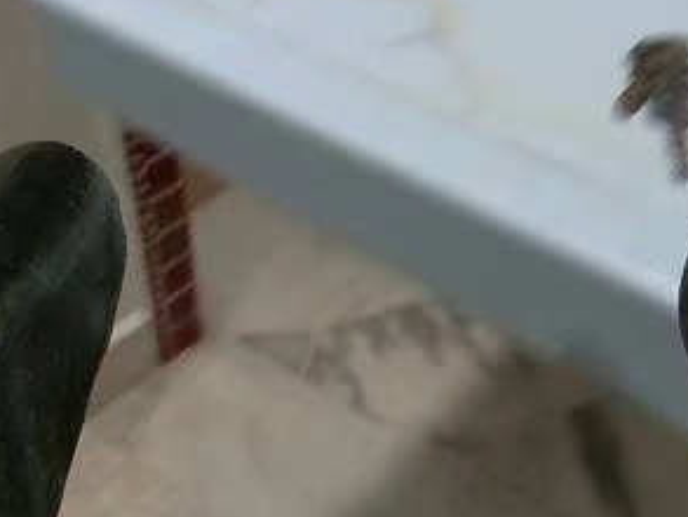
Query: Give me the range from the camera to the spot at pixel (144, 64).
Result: About 0.333 m.
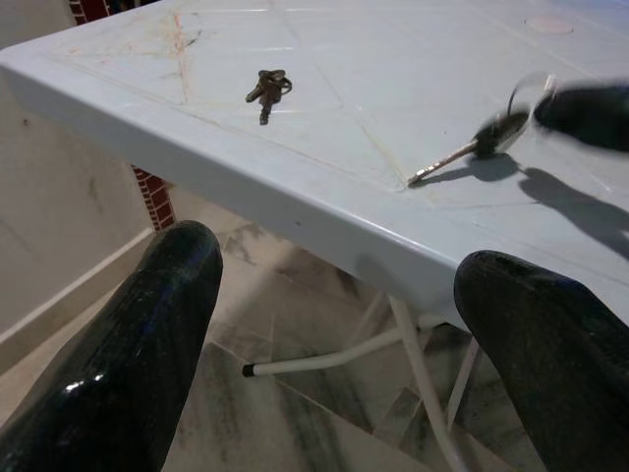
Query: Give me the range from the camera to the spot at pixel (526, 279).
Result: About 0.078 m.
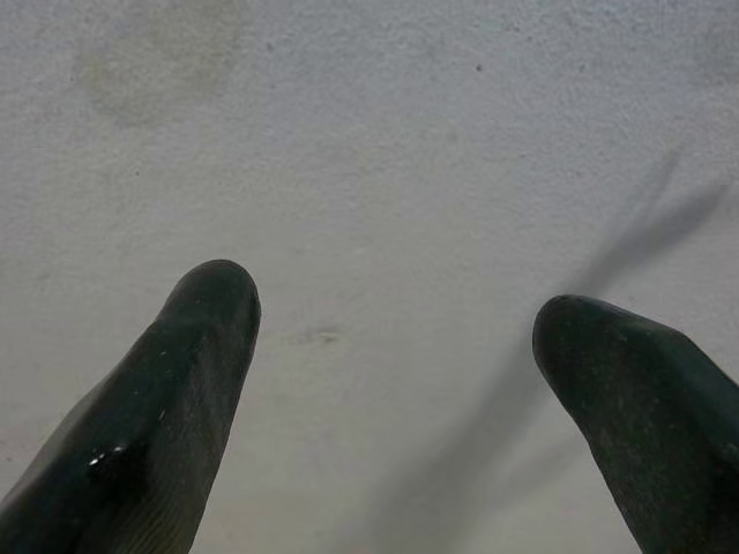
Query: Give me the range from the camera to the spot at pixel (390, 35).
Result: About 0.175 m.
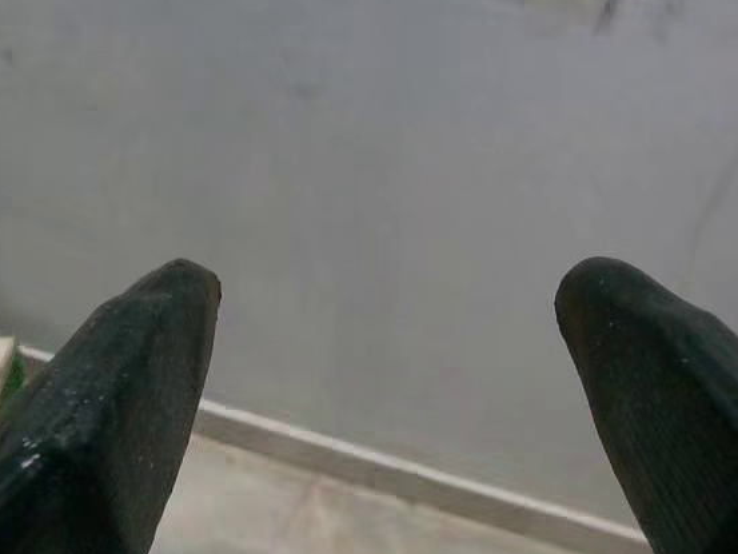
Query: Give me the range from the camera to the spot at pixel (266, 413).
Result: About 0.947 m.
